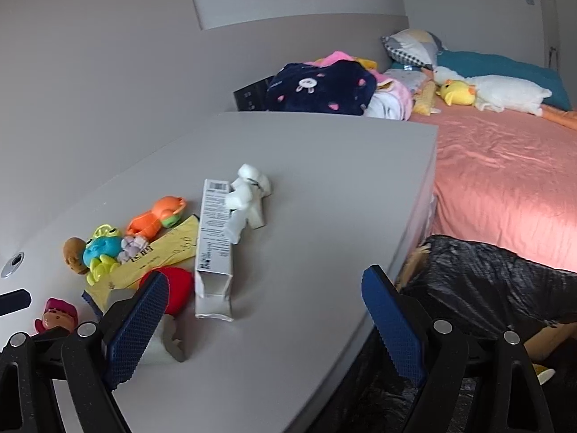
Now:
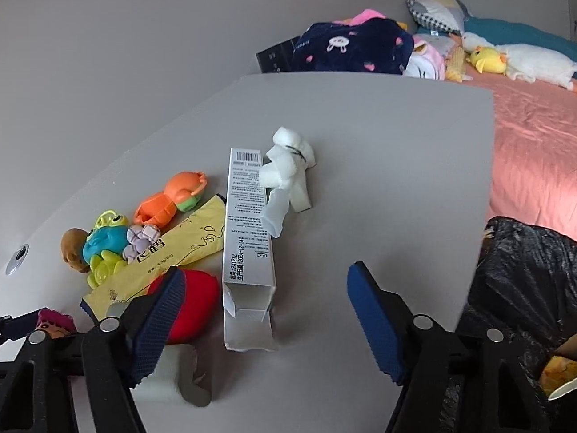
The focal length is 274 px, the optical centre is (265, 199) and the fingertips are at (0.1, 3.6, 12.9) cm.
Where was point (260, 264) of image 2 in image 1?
[222, 260]
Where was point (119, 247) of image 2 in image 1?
[115, 252]
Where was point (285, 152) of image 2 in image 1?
[245, 183]
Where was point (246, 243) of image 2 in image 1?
[212, 246]
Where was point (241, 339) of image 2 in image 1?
[207, 310]
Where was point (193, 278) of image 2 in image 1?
[174, 272]
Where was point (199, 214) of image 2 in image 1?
[179, 229]
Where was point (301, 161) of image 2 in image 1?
[257, 190]
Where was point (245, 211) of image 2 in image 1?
[213, 225]
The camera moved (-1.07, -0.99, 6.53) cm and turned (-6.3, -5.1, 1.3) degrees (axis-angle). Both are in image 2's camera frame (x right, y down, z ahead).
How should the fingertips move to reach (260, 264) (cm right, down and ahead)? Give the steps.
Match in image 1: (222, 260)
Lens distortion: small
With the camera's turn undone = (222, 260) rotated by (6.3, 5.1, -1.3) degrees = (248, 229)
Parallax in y = 229 − 264 = -35 px
Pixels from centre = 229 − 199 = 30 px
Depth = (focal length × move down − pixels from centre × move ahead) ÷ parallax = (274 × (-0.99) − 30 × 6.53) ÷ (-35) = (-271.26 − 195.9) ÷ (-35) = -467.16 ÷ (-35) = 13.3 cm
Right of the camera = (x − centre x) × depth ÷ focal length = (260 − 265) × 13.3 ÷ 274 = -0.2 cm
Down from the camera = (y − centre y) × depth ÷ focal length = (264 − 199) × 13.3 ÷ 274 = 3.2 cm
From the fingertips = (right, down, depth) − fingertips = (-0.2, 3.2, 13.3) − (0.1, 3.6, 12.9) = (-0.3, -0.4, 0.4) cm
Between the fingers? yes
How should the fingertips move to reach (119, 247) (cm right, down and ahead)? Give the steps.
Match in image 1: (115, 252)
Lens distortion: too large to triangulate
Estimated depth ≈ 20.4 cm
Right of the camera ≈ -12.2 cm
Down from the camera ≈ 4.0 cm
From the fingertips = (right, down, depth) − fingertips = (-12.2, 4.0, 20.4) − (0.1, 3.6, 12.9) = (-12.3, 0.4, 7.5) cm
Between the fingers? no
